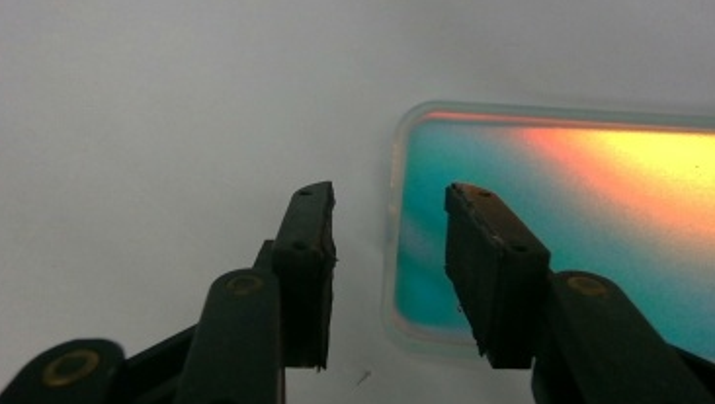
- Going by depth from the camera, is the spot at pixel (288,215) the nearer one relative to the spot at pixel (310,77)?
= yes
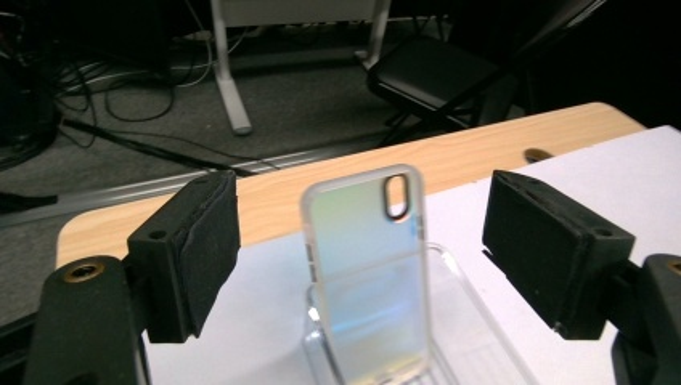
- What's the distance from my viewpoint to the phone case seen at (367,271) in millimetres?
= 210
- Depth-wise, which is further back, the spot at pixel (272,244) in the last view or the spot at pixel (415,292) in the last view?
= spot at pixel (272,244) in the last view
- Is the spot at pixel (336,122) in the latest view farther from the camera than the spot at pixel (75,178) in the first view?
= yes
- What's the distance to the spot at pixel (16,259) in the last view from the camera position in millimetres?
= 971
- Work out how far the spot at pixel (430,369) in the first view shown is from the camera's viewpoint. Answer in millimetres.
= 132
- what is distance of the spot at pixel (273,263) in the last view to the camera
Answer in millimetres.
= 291
